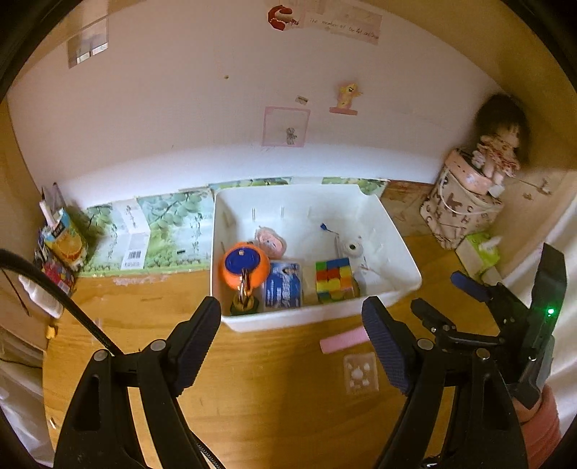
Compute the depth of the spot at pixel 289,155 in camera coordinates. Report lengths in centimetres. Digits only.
36.1
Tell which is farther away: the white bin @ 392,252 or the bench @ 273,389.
white bin
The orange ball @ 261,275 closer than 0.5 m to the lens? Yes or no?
yes
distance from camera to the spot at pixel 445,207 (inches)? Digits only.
17.0
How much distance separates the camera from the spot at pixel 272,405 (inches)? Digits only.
9.8
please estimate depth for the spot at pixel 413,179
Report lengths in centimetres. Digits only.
45.4
